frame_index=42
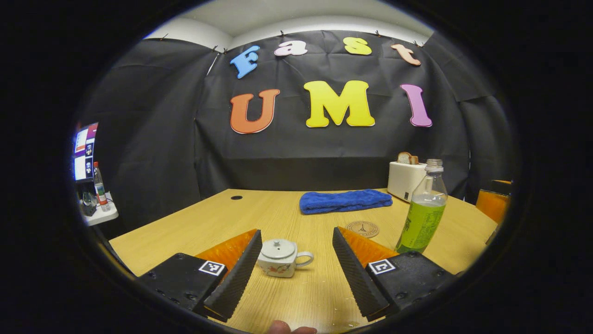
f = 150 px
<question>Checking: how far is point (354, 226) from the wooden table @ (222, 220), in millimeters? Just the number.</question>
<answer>379</answer>
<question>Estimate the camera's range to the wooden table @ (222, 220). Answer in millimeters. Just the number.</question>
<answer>386</answer>
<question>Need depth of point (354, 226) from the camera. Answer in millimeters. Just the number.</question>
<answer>337</answer>
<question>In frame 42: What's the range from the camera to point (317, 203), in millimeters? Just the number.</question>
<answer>450</answer>
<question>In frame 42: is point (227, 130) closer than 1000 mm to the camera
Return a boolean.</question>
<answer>true</answer>
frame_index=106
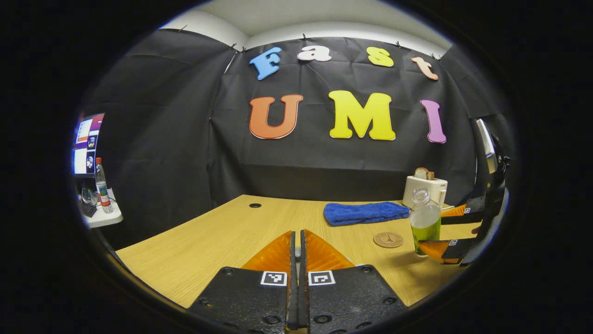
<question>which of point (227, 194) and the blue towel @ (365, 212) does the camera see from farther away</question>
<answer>point (227, 194)</answer>
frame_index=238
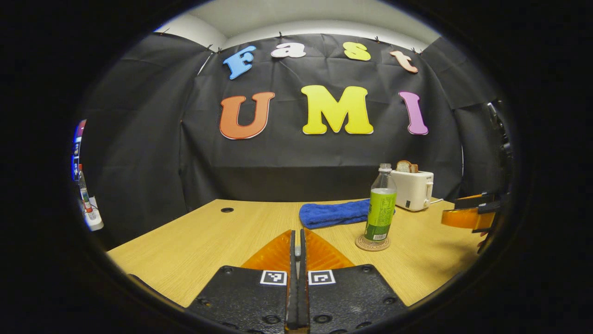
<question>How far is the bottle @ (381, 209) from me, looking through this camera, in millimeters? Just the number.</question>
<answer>242</answer>
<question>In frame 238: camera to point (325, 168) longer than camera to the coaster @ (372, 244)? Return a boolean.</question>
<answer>true</answer>
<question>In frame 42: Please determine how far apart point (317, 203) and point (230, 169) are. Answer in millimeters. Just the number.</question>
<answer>557</answer>
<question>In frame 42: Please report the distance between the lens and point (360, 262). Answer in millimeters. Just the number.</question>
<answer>77</answer>
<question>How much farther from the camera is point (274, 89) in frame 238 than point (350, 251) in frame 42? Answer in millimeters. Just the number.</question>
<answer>582</answer>
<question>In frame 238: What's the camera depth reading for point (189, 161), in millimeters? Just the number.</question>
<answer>683</answer>
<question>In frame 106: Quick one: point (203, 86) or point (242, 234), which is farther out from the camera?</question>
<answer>point (203, 86)</answer>
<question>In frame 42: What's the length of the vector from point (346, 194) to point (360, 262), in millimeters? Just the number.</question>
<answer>463</answer>
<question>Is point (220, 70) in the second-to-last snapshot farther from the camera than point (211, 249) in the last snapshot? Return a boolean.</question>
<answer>true</answer>
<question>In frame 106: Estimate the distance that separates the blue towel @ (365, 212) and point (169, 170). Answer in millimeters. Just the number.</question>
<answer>915</answer>
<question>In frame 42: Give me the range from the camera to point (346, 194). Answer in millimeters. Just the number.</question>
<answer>518</answer>
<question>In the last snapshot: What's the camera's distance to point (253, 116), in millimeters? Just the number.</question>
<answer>686</answer>
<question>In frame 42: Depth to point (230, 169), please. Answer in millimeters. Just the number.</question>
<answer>775</answer>
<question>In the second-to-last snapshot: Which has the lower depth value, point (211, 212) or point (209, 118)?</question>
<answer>point (211, 212)</answer>
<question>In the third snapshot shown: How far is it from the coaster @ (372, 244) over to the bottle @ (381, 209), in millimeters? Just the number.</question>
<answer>100</answer>
